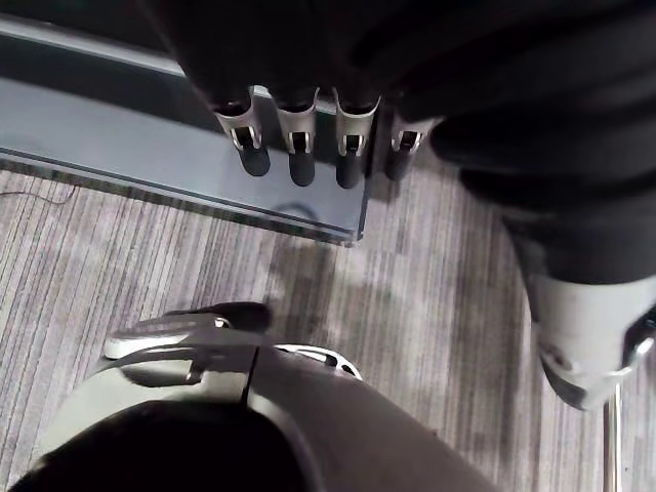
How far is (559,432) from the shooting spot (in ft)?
2.27

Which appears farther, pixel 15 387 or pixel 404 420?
pixel 15 387

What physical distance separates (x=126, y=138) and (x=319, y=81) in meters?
0.47

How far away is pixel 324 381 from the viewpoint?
0.14 meters

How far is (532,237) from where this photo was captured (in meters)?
0.08

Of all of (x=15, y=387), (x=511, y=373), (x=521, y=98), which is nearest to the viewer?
(x=521, y=98)

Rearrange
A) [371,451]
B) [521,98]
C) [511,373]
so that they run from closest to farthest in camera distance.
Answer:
1. [521,98]
2. [371,451]
3. [511,373]

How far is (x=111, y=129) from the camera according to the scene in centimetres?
42.7

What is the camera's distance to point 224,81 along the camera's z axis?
0.09m

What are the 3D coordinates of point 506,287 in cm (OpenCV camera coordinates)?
(38.8, 7.4, 72.2)

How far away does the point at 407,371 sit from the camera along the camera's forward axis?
2.066 feet

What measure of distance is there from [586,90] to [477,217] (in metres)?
0.74

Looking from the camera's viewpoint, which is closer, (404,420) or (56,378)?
(404,420)

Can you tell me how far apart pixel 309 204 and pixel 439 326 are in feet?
1.28

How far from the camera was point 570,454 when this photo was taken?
0.69 metres

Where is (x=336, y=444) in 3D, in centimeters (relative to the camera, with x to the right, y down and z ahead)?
(0.0, 6.6, 10.9)

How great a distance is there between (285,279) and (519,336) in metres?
0.54

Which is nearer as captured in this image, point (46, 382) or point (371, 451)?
point (371, 451)

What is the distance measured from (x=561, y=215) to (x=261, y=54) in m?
0.08

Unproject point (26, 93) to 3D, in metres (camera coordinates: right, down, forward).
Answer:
(-0.416, -0.216, 0.411)

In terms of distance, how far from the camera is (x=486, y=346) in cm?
68.3

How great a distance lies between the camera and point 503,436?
2.158 ft

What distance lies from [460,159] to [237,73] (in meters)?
0.06
